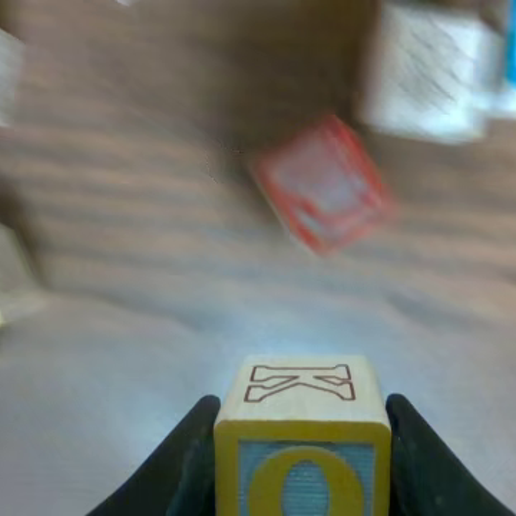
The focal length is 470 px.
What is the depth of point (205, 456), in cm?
7.6
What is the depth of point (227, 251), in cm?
17.0
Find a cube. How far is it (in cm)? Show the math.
Pixel: (427, 88)
Endpoints: (371, 61), (493, 86)
Size in the image = √((493 - 371)² + (86 - 61)²) = 125 px
Actual size ≈ 3.7 cm
Distance = focal length · actual size / size in the image = 470 · 3.7 / 125 = 13.9 cm
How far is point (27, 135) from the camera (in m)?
0.16
